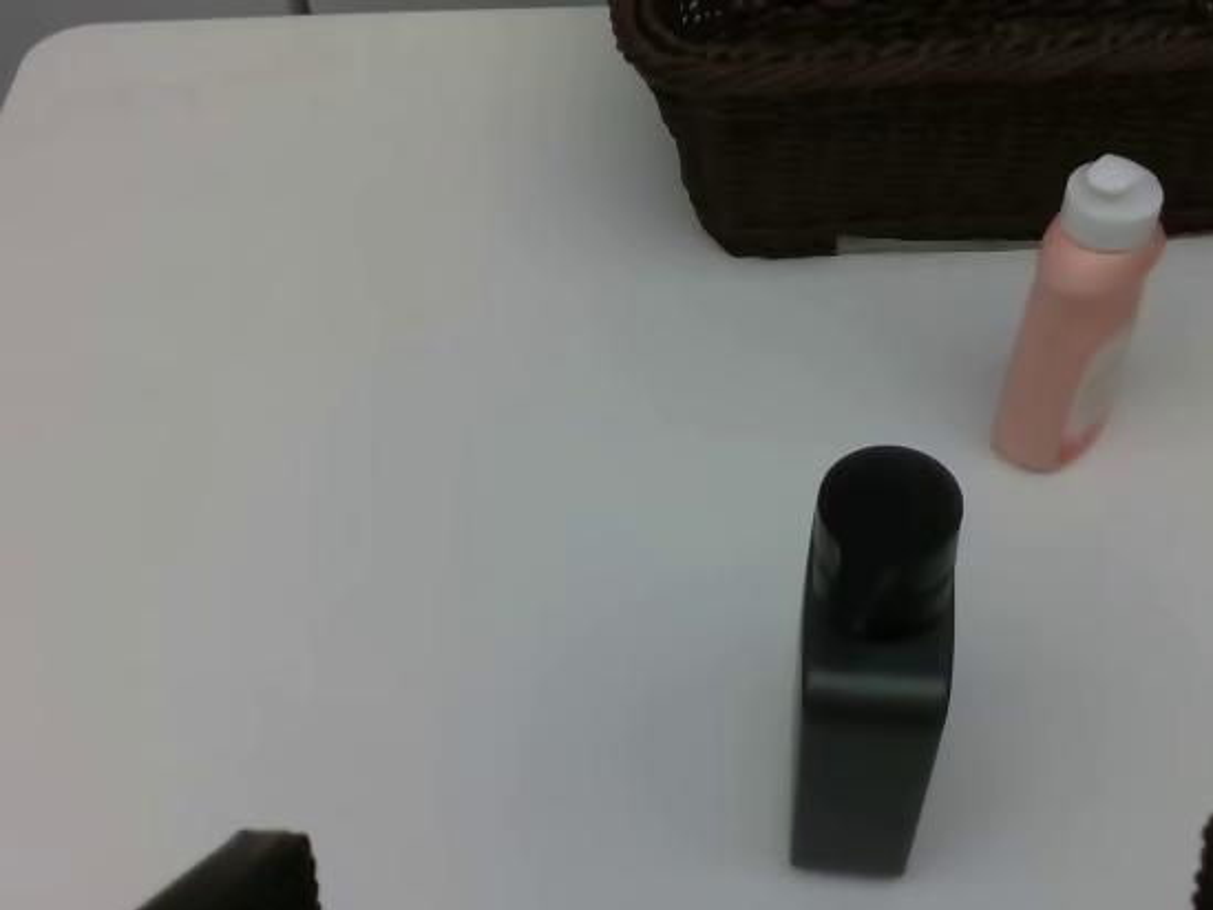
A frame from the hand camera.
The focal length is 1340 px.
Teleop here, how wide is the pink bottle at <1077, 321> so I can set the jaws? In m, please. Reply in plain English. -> Roughly 0.033 metres.
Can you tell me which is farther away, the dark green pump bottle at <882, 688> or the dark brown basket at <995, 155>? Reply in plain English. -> The dark brown basket, I'd say.
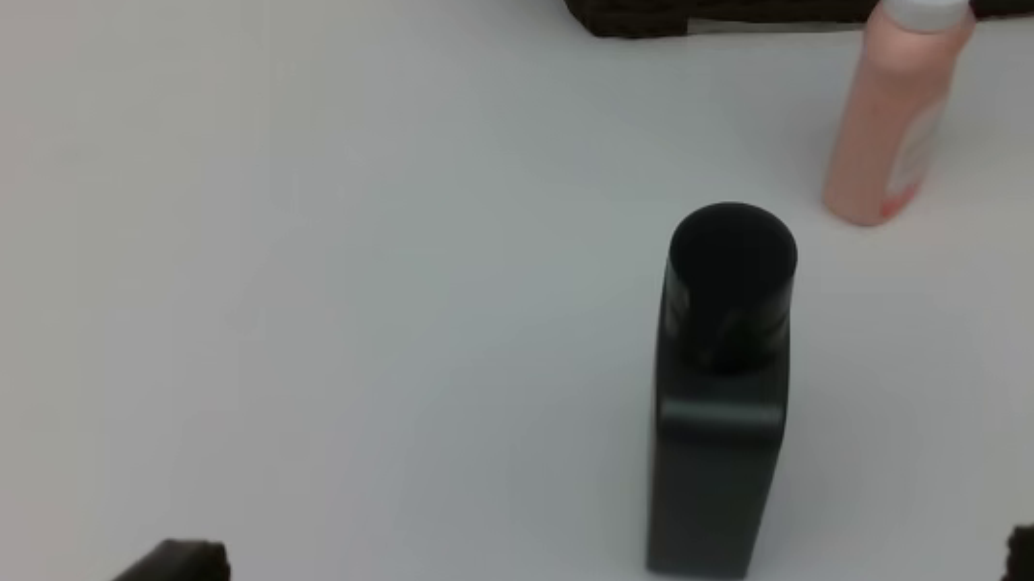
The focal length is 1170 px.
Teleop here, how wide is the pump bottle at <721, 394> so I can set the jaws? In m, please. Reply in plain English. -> Roughly 0.033 metres.
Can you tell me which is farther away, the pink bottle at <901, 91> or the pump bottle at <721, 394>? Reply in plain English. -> The pink bottle, I'd say.
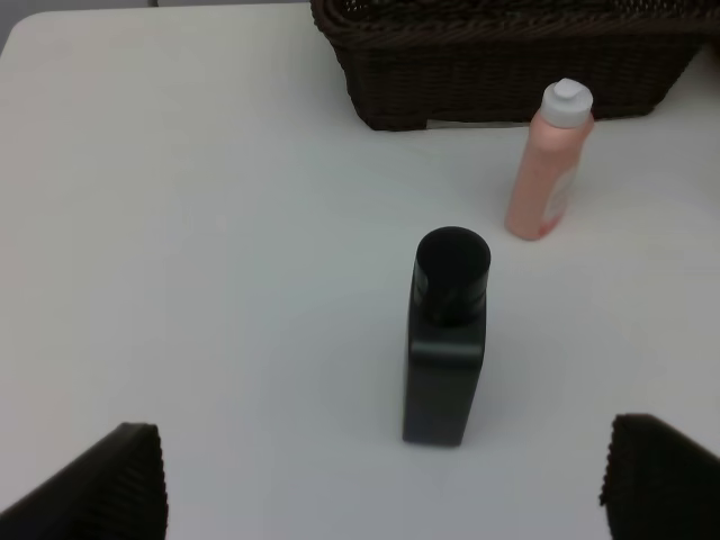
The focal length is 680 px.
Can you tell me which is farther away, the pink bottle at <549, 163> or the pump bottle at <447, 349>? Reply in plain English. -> The pink bottle, I'd say.
